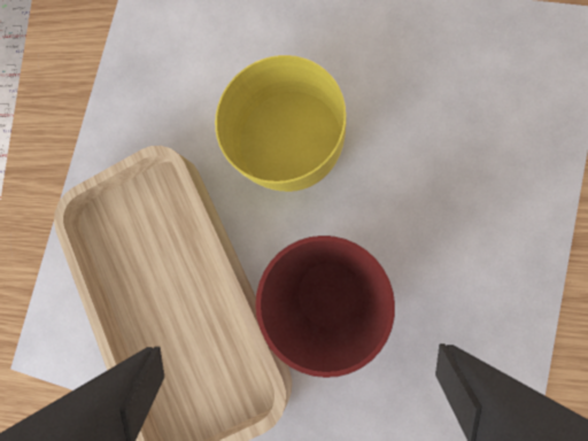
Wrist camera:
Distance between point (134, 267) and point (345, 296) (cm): 17.0
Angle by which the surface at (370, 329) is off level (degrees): 81
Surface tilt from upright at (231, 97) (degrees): 1
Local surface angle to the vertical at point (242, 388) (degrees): 90
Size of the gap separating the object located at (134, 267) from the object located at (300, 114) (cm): 3.4
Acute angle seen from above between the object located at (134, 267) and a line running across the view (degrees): 64
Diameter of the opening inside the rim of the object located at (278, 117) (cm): 8.9
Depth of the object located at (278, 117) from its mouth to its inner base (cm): 4.7
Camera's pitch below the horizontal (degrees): 79
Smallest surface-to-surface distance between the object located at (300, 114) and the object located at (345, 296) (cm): 4.6
